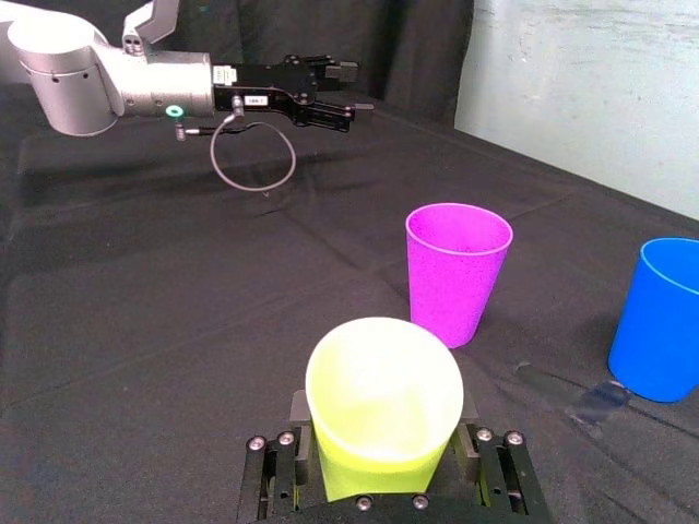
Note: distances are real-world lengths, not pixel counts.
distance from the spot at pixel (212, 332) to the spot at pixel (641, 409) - 273 mm
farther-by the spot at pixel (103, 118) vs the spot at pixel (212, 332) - 81 mm
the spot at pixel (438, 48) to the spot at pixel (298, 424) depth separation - 687 mm
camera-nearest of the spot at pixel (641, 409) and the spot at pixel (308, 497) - the spot at pixel (308, 497)
